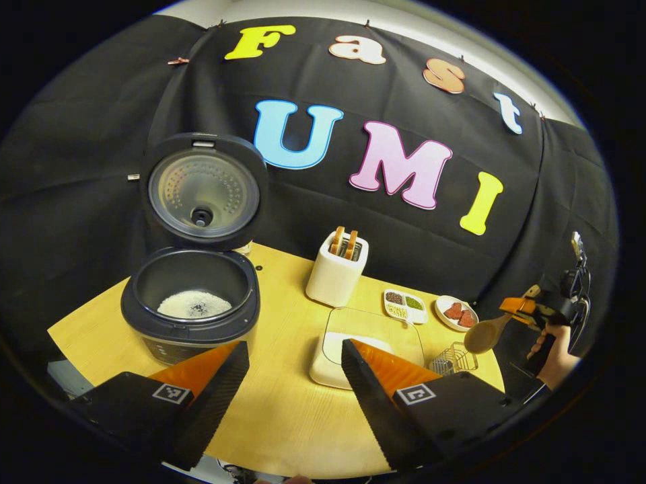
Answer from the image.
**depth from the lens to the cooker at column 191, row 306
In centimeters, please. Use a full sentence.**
The cooker at column 191, row 306 appears at a camera distance of 35.7cm.

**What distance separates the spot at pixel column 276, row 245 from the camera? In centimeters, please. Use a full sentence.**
The depth of the spot at pixel column 276, row 245 is 86.1cm.

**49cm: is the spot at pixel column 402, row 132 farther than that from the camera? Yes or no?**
yes

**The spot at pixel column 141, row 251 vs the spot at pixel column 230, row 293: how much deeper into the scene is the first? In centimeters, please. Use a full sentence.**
How much farther the spot at pixel column 141, row 251 is than the spot at pixel column 230, row 293 from the camera: 38.9cm.

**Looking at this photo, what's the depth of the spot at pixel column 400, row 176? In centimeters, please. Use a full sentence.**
The distance from the camera to the spot at pixel column 400, row 176 is 72.1cm.

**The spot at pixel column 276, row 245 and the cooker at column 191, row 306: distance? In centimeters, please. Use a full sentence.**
The 3D distance between the spot at pixel column 276, row 245 and the cooker at column 191, row 306 comes to 52.6cm.

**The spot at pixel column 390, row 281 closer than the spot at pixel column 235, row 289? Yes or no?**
no

